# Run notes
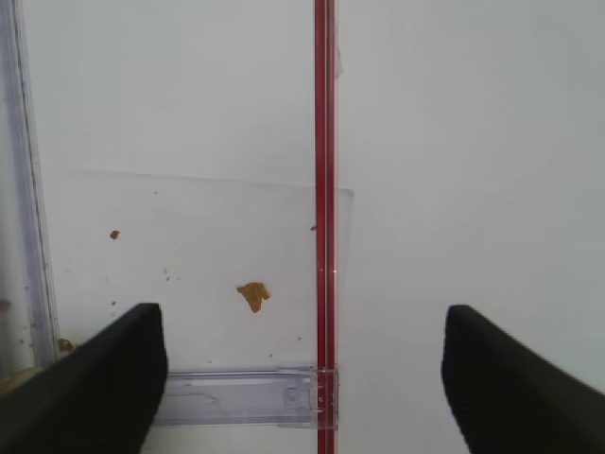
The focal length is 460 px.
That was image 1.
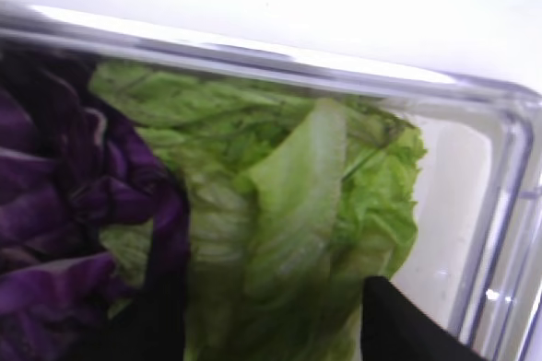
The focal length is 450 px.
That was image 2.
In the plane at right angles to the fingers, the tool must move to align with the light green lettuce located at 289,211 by 0.004 m to the right and 0.029 m up.
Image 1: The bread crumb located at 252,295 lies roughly 0.153 m from the fingertips.
